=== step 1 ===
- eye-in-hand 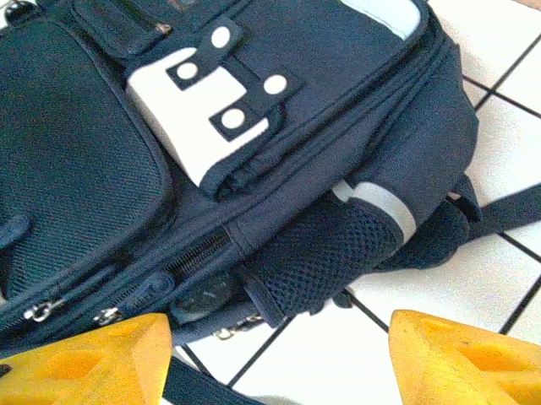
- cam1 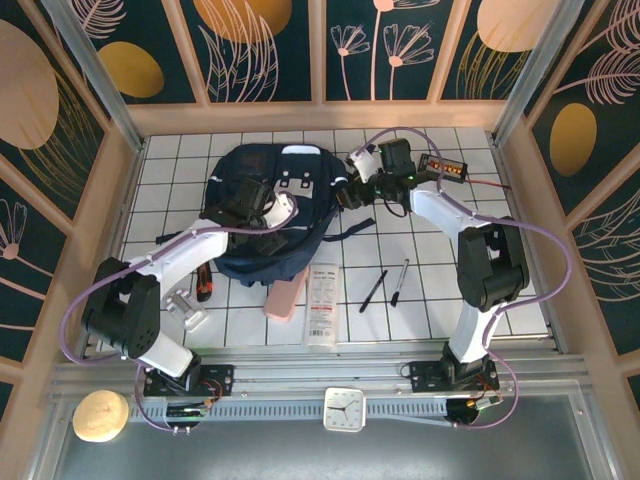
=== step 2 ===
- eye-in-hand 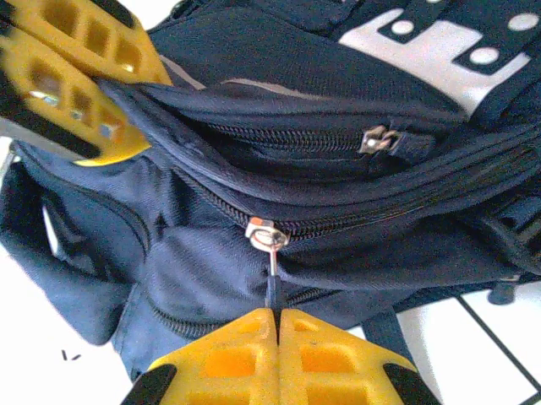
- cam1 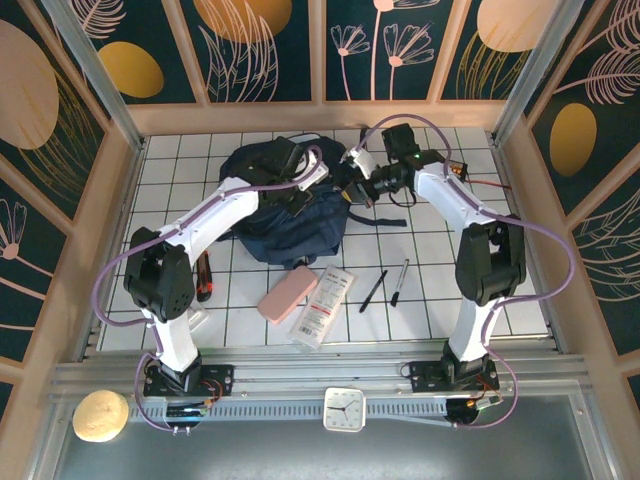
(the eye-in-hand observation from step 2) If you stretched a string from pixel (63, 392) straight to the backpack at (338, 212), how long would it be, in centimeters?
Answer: 30.2 cm
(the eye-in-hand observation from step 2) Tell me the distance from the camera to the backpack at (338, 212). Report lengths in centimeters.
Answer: 10.7 cm
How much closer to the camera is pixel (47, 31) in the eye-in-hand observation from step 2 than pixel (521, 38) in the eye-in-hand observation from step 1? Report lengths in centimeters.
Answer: 17.9 cm
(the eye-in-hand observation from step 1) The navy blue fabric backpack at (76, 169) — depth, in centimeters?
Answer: 19.6 cm
